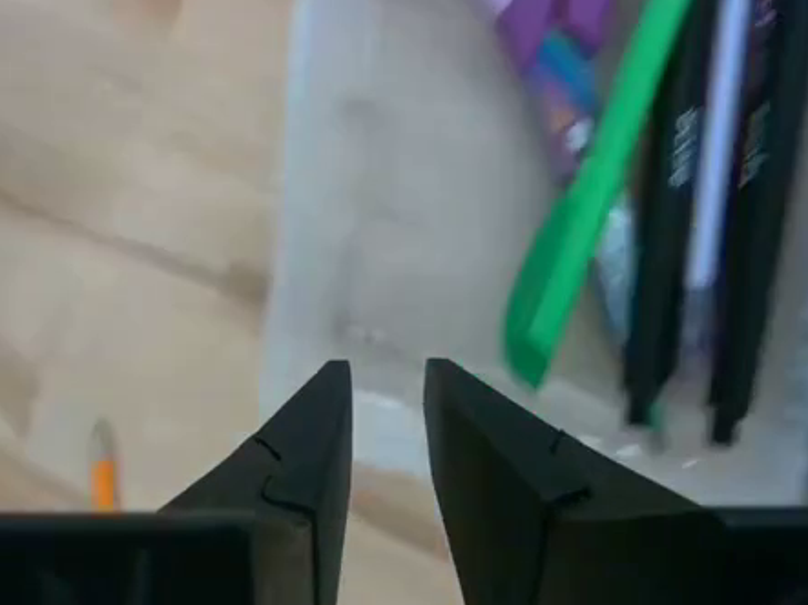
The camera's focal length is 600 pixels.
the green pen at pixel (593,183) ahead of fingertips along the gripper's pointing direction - 2.4 inches.
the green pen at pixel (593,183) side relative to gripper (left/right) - Right.
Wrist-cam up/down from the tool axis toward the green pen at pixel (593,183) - Up.
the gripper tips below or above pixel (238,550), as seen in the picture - Above.
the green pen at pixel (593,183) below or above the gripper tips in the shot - Above.
